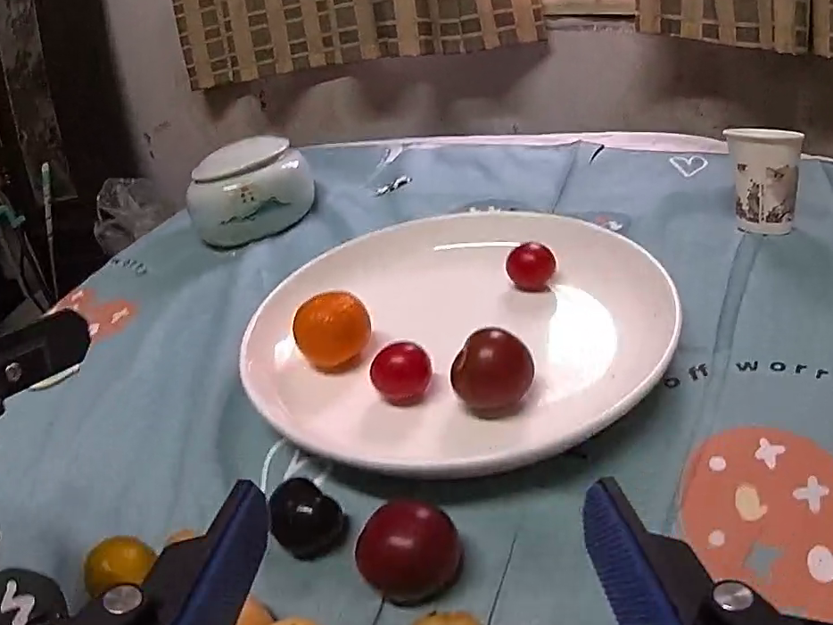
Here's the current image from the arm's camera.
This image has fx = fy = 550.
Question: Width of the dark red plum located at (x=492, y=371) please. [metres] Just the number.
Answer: 0.040

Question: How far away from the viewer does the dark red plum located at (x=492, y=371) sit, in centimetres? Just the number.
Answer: 25.3

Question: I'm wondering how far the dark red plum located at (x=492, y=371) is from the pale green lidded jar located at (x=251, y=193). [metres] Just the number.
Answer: 0.346

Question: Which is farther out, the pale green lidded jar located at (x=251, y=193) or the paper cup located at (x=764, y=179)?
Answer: pale green lidded jar

